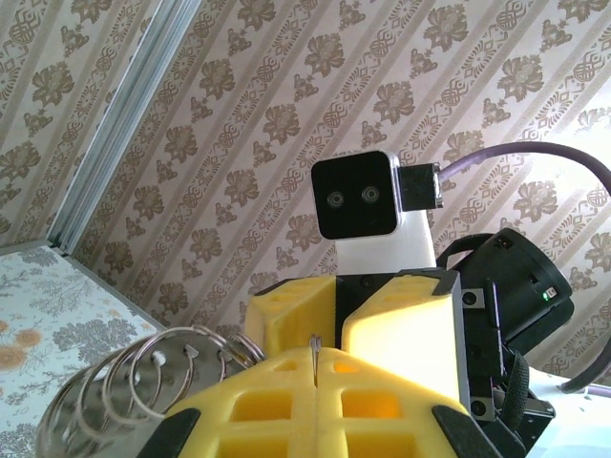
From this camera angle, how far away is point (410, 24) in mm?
589

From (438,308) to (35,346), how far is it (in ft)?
1.954

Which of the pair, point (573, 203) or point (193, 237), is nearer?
point (573, 203)

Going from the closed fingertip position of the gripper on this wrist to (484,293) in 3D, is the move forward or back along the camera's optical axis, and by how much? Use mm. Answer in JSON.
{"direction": "forward", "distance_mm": 75}

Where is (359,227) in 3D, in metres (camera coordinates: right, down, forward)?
(0.026, -0.001, 0.188)

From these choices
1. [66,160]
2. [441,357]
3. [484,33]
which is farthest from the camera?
[66,160]

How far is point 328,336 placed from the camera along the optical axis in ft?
0.500

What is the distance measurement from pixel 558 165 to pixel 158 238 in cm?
72.0

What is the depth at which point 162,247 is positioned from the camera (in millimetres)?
734

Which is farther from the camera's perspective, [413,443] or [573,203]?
[573,203]

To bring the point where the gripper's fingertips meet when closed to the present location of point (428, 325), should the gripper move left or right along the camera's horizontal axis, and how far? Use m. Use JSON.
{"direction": "right", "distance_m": 0.032}

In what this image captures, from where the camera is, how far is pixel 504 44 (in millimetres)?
572

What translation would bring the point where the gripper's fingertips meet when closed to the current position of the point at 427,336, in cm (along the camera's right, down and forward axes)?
(3.1, -0.5, 1.0)

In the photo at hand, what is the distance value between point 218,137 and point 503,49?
49.3cm

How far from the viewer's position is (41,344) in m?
0.517

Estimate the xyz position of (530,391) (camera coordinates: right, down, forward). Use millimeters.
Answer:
(167, 122, 277)

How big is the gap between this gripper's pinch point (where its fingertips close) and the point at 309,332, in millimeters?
38

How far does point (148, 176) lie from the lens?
0.714 metres

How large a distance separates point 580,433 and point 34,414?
555 mm

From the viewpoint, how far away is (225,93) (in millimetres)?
659

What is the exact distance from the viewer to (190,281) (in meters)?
0.736

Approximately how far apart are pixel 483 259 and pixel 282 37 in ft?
1.794

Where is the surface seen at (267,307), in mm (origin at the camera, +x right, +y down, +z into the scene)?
(-13, 25, 121)

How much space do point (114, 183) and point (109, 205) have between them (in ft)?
0.153

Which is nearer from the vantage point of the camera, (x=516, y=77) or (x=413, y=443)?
(x=413, y=443)

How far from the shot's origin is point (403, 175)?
0.180 m

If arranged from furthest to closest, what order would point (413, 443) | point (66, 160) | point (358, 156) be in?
point (66, 160) > point (358, 156) > point (413, 443)
